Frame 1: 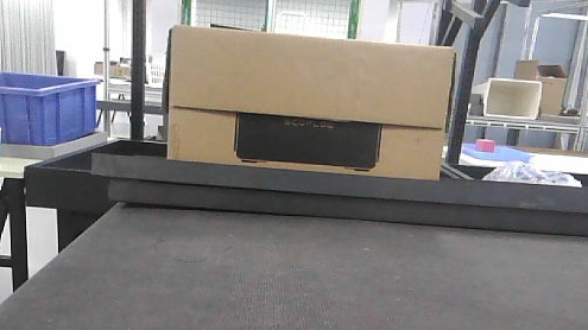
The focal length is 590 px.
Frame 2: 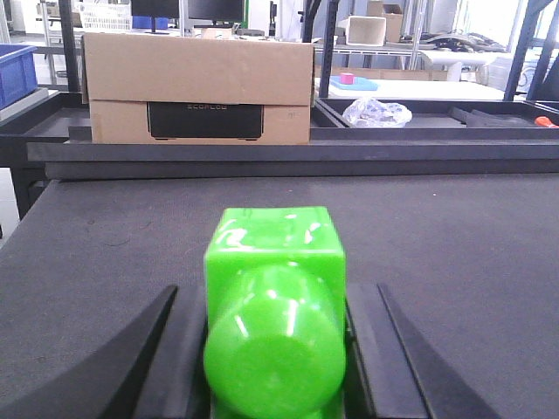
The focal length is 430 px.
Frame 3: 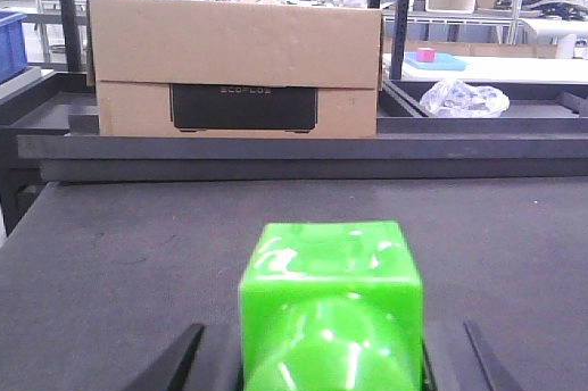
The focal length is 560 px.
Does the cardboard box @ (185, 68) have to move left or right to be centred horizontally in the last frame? right
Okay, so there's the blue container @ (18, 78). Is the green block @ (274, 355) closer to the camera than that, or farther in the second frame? closer
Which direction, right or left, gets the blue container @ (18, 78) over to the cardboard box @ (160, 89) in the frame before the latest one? right
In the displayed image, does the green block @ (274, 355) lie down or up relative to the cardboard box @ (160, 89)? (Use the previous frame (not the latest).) down
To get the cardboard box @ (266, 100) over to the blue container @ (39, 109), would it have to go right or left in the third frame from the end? left
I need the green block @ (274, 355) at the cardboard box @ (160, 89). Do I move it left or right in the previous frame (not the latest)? left
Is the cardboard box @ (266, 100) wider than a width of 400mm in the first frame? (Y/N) N
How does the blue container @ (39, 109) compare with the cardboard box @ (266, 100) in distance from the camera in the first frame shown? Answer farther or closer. farther
